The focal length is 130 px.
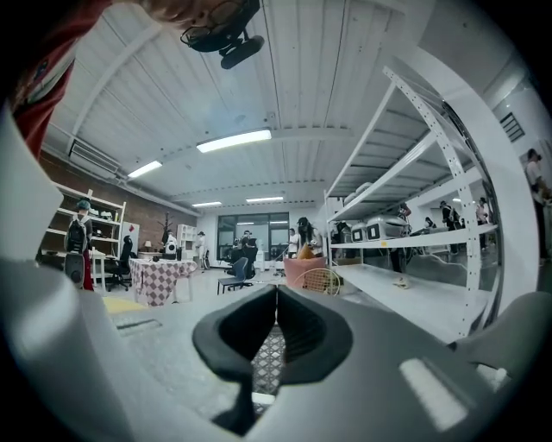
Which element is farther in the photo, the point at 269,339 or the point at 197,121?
the point at 197,121

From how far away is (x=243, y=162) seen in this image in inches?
109.76

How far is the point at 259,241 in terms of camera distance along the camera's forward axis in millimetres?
5211

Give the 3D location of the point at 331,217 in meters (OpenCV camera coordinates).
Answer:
(0.815, -0.026, 1.895)

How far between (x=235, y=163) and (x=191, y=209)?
3563mm

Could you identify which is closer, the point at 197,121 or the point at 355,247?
the point at 355,247

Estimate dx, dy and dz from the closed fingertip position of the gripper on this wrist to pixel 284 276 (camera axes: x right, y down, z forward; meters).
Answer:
(0.202, 1.872, 4.045)

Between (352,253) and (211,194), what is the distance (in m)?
5.24

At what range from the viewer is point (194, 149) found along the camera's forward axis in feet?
6.74

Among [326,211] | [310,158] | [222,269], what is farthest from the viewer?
[222,269]

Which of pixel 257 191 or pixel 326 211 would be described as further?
pixel 257 191

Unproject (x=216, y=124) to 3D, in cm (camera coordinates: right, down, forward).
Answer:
(-99.9, -152.3, 168.0)

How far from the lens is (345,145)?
222.2cm

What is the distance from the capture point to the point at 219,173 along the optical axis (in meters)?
3.15

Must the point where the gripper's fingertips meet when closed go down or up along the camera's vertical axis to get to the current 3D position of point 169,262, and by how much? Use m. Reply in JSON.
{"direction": "down", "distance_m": 0.517}

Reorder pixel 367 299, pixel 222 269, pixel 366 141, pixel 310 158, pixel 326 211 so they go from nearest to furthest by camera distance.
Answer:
pixel 366 141 < pixel 367 299 < pixel 326 211 < pixel 310 158 < pixel 222 269

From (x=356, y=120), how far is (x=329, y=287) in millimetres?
2775

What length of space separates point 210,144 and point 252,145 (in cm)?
84.7

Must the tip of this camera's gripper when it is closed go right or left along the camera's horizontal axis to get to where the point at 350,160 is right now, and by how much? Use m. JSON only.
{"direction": "right", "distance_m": 0.740}

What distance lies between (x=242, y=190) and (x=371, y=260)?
213.16 inches

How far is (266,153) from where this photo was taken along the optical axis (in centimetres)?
251.2

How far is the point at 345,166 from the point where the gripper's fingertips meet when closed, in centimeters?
155.0

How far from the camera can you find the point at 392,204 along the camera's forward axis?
4.014 ft

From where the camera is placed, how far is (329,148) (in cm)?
233.8

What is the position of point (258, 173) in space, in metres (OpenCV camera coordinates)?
(-0.527, -1.223, 3.258)

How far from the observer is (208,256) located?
5.12 m

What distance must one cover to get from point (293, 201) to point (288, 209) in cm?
39.0
